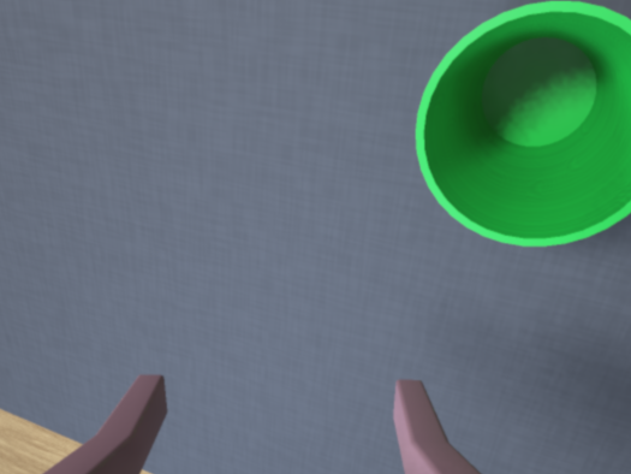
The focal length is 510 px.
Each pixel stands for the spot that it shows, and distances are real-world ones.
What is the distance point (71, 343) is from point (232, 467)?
197 mm

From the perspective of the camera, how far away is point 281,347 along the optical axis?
15.83 inches

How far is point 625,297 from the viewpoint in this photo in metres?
0.292

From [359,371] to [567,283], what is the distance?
159 millimetres

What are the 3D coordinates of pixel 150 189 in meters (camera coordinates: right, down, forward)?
(-0.124, -0.036, 0.389)

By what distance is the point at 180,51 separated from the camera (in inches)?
13.21

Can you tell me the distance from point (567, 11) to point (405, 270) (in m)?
0.195

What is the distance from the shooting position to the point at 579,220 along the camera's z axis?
0.196m

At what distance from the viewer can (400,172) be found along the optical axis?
1.026 ft

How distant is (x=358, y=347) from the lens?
37.5cm

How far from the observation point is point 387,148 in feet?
1.017

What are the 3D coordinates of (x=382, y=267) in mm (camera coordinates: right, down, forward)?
(45, 21, 342)

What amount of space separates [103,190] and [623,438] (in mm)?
407

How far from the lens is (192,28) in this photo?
326 mm
